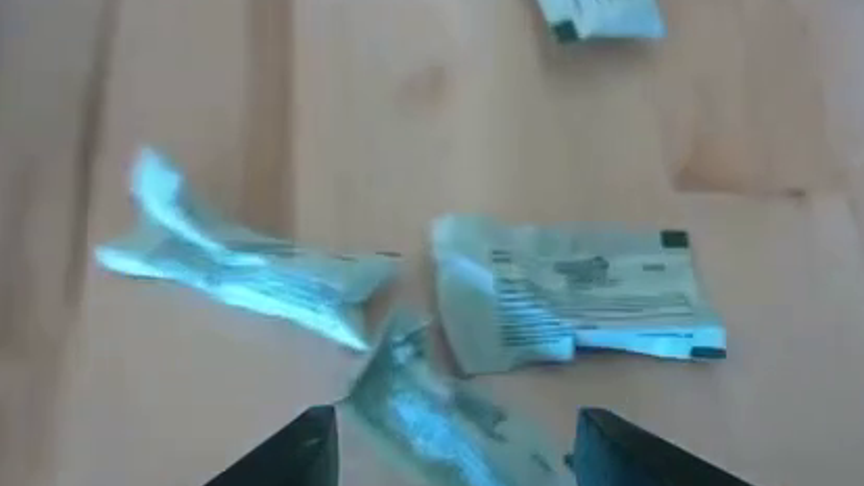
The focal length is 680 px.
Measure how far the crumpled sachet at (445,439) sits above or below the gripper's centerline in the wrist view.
0.7 centimetres down
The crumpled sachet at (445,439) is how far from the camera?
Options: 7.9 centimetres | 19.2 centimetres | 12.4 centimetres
12.4 centimetres
